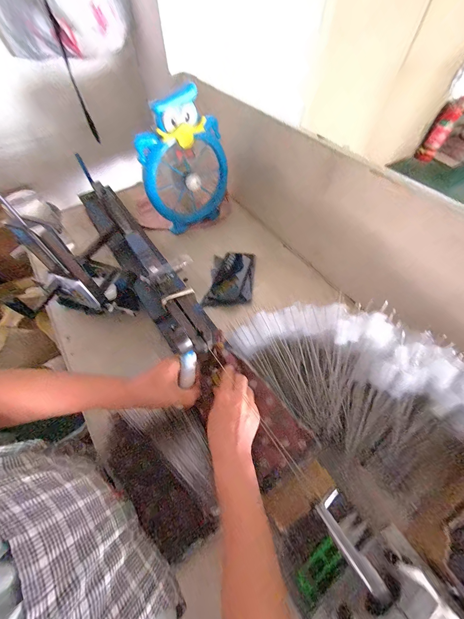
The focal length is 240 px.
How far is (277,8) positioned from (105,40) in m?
0.728

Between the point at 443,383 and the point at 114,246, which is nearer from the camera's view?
the point at 443,383

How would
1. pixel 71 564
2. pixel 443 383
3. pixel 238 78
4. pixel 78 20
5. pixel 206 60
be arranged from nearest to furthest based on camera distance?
pixel 71 564 → pixel 443 383 → pixel 78 20 → pixel 206 60 → pixel 238 78

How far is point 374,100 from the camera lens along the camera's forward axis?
1.570m

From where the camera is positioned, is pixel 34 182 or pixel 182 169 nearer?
pixel 182 169

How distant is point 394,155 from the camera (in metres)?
2.098

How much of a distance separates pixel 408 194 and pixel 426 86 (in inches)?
84.51

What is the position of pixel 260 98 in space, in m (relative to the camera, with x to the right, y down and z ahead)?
(0.139, -1.039, 1.195)

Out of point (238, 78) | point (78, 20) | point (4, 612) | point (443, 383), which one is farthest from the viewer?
point (238, 78)

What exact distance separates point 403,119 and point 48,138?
2.312 m

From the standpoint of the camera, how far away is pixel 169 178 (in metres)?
0.622

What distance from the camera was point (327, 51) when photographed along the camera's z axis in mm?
1203

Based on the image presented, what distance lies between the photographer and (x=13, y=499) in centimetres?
20.3

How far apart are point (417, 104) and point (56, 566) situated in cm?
275.7

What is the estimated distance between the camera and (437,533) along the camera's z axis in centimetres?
30.0

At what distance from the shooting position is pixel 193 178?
0.621 m

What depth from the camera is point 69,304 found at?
1.777 ft

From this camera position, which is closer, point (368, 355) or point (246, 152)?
point (368, 355)

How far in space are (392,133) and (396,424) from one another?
7.705ft

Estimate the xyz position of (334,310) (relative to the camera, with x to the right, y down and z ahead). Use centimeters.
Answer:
(16.5, 0.2, 39.1)

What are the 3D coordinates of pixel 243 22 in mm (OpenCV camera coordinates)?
(45, -1088, 918)

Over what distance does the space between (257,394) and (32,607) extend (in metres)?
0.307

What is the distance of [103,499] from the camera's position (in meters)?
0.259
